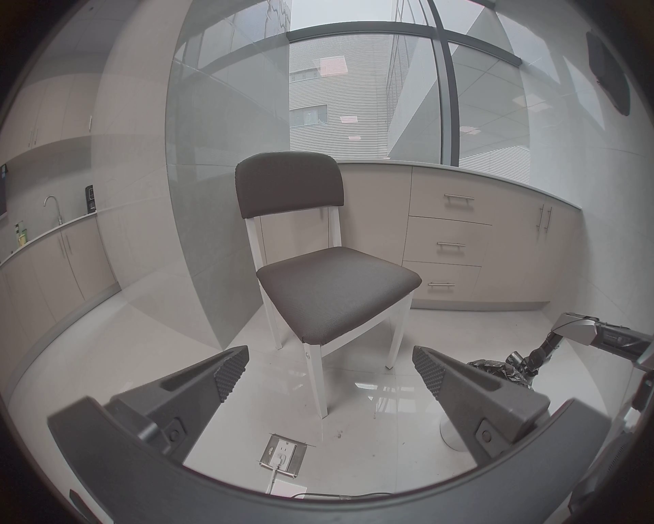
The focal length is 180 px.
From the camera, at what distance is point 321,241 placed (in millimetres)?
899

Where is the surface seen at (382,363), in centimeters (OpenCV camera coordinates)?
(23.7, 43.5, 68.2)

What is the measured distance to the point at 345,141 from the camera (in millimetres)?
1145

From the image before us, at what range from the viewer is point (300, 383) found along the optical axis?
0.607 metres

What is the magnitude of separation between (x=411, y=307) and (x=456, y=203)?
2.112ft

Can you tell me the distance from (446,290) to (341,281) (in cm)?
75.0

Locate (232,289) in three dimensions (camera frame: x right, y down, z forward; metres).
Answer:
(-0.461, 0.132, 0.800)

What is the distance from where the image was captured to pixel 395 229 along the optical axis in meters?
0.794

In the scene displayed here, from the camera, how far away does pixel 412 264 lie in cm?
84.5

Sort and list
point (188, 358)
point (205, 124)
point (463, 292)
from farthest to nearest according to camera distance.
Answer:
point (463, 292) → point (188, 358) → point (205, 124)

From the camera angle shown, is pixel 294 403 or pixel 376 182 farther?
pixel 376 182

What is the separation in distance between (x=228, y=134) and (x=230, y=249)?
52.7 cm

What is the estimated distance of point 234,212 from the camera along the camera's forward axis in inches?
30.14

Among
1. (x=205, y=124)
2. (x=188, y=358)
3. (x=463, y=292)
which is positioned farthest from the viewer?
(x=463, y=292)

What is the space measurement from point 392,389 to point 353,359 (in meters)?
0.208

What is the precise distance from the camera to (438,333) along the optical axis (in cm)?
80.1

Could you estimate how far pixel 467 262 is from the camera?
76.8cm

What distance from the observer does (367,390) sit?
1.876 feet

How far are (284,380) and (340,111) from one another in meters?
1.662

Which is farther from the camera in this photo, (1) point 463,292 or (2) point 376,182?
(1) point 463,292

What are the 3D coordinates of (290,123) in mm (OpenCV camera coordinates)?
(-287, -1098, 1160)

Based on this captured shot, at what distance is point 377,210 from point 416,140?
797 millimetres
